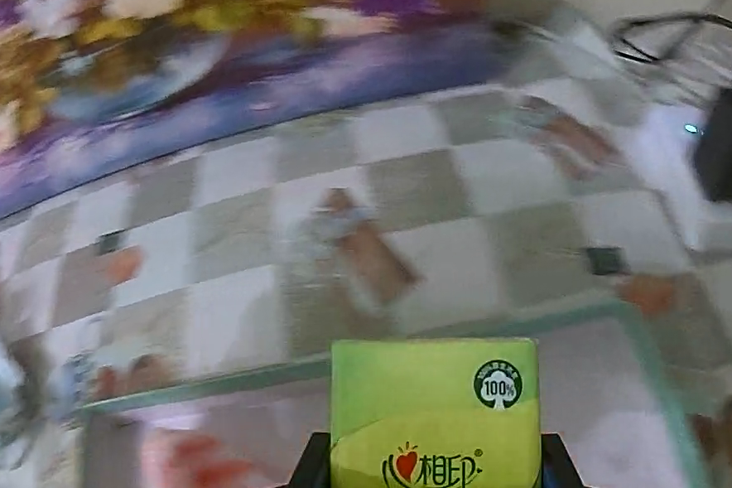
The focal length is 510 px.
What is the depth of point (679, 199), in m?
0.309
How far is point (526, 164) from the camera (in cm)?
33.7
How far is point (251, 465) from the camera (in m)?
0.224
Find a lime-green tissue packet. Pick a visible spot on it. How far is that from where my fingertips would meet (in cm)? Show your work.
Where the fingertips would meet: at (432, 451), depth ≈ 12.9 cm
Lime-green tissue packet: at (435, 424), depth ≈ 10.6 cm
Ahead = object depth - fingertip depth = 10.6 - 12.9 = -2.3 cm
Right of the fingertips ≈ 0.0 cm
Down from the fingertips ≈ -1.3 cm
Distance = √(ahead² + right² + down²) = √((-2.3)² + 0.0² + (-1.3)²) = 2.6 cm
